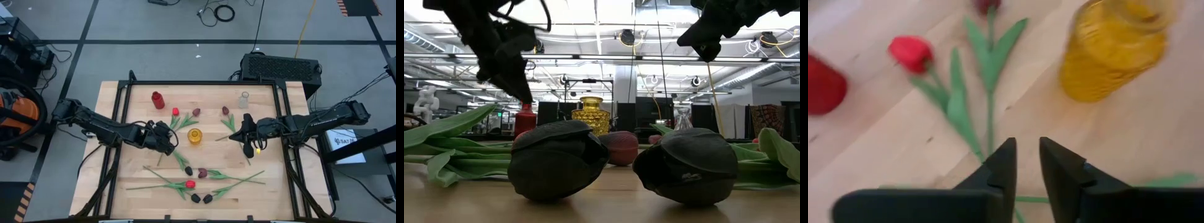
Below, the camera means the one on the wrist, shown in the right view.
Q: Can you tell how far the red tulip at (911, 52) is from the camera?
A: 21.1 centimetres
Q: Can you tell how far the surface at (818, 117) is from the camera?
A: 21.1 centimetres
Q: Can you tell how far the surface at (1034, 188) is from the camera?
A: 19.0 centimetres
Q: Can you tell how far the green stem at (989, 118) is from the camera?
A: 21.2 centimetres
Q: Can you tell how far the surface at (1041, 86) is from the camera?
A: 22.5 centimetres
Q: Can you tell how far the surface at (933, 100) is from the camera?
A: 21.8 centimetres
